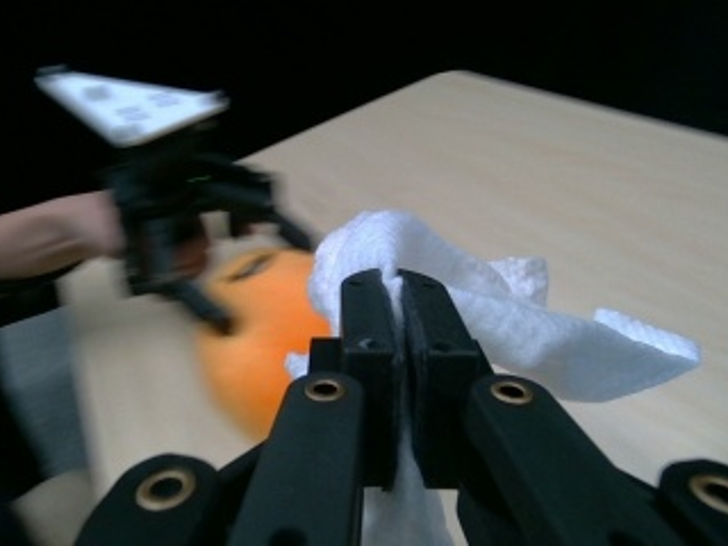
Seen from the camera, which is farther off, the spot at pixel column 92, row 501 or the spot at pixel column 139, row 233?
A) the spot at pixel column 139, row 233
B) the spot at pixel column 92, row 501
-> B)
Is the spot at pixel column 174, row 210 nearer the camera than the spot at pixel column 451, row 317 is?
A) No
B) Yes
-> A)
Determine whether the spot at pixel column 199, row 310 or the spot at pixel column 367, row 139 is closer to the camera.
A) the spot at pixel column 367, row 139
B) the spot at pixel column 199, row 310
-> B)
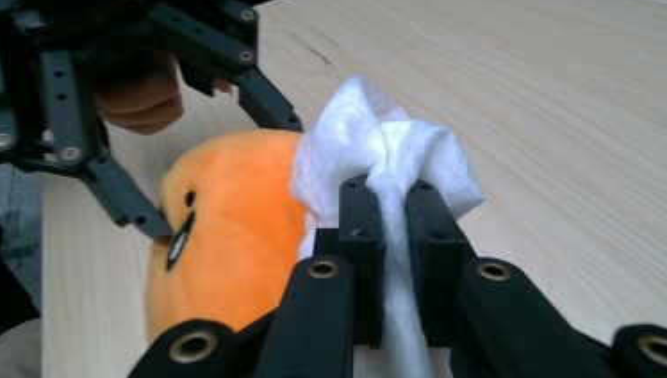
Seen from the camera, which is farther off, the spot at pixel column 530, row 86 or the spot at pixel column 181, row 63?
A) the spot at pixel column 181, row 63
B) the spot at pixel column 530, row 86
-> B)
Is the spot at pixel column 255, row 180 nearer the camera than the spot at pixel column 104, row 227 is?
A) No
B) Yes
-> B)
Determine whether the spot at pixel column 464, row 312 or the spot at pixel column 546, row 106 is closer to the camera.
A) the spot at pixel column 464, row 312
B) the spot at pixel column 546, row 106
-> A)
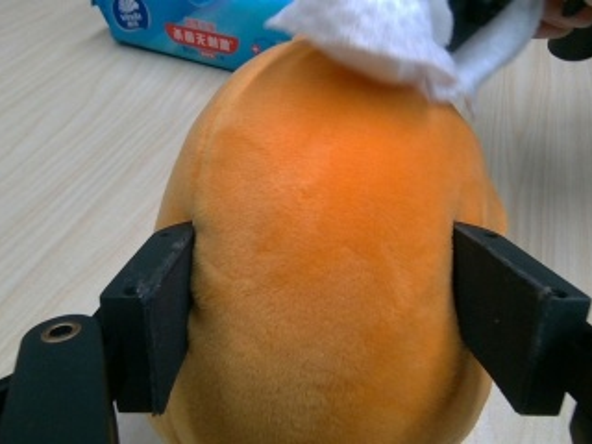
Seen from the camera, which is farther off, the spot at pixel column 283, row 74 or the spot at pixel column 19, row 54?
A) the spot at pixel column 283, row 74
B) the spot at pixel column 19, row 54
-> B)
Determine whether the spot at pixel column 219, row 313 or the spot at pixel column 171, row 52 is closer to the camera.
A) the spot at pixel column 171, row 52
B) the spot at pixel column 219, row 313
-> B)
